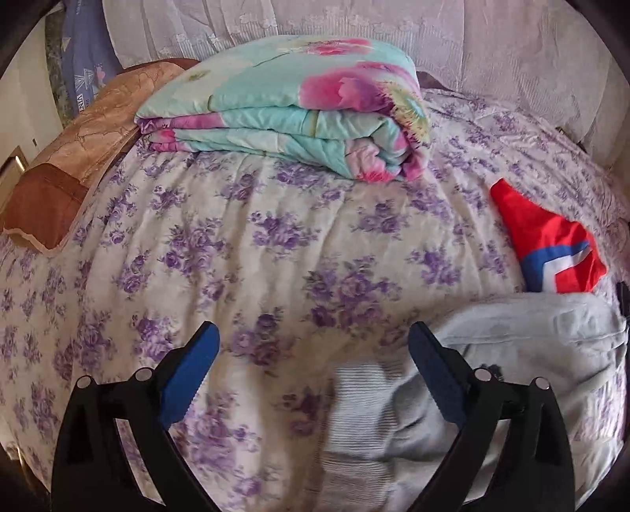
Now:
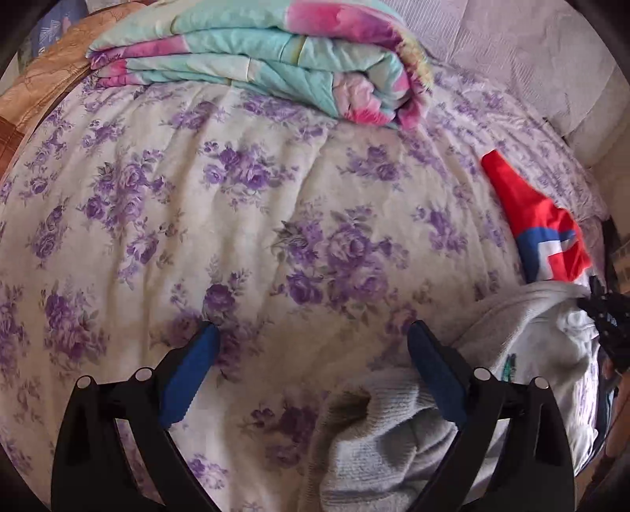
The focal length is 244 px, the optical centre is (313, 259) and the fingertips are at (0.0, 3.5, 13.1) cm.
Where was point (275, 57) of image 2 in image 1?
[297, 132]
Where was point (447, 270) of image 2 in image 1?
[437, 299]
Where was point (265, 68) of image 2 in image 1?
[291, 141]
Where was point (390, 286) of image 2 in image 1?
[384, 313]
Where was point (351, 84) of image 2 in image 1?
[359, 150]
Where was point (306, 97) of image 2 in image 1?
[325, 164]
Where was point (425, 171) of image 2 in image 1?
[424, 217]
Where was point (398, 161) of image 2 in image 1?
[400, 213]
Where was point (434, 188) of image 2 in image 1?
[432, 231]
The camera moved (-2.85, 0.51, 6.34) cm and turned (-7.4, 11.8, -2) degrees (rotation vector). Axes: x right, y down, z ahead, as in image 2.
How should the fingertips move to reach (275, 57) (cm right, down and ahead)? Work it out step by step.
Match in image 1: (297, 132)
Lens distortion: too large to triangulate
Estimated depth ≈ 16.8 cm
Right of the camera ≈ -3.5 cm
Down from the camera ≈ -18.9 cm
From the fingertips = (right, down, depth) - fingertips = (-3.5, -18.9, 16.8) - (0.0, 3.5, 13.1) = (-3.5, -22.4, 3.7) cm
Between the fingers? no
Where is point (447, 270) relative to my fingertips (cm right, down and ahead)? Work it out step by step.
Match in image 1: (437, 299)
Lens distortion: large, but it mostly cancels out here
Without the rotation = (437, 299) rotated by (7.4, -11.8, 2) degrees = (377, 268)
Disparity in x = 377 - 447 = -70 px
Pixels from centre = 377 - 313 = 64 px
Depth = (focal length * move right - pixels from centre * move ahead) / disparity = (244 * (-2.85) - 64 * 6.34) / (-70) = (-695.4 - 405.76) / (-70) = -1101.16 / (-70) = 15.7 cm
Right of the camera ≈ 9.8 cm
Down from the camera ≈ 0.9 cm
From the fingertips = (right, down, depth) - fingertips = (9.8, 0.9, 15.7) - (0.0, 3.5, 13.1) = (9.8, -2.6, 2.6) cm
Between the fingers? no
